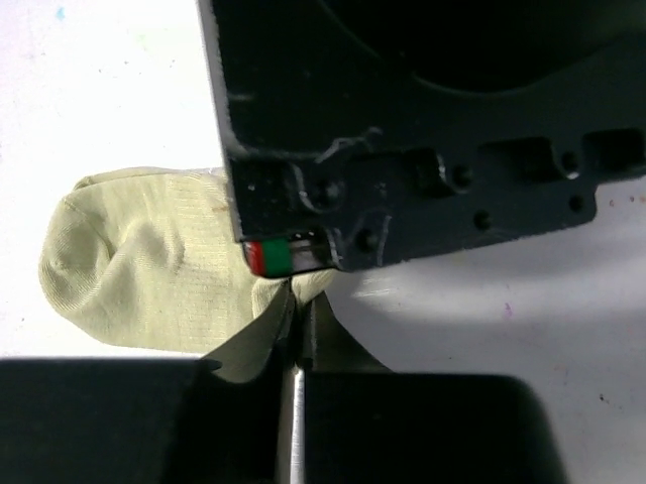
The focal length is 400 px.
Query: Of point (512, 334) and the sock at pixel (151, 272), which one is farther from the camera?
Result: The sock at pixel (151, 272).
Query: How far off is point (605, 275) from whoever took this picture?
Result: 0.124 m.
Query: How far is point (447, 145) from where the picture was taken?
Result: 0.055 m.
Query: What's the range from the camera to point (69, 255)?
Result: 0.172 m.
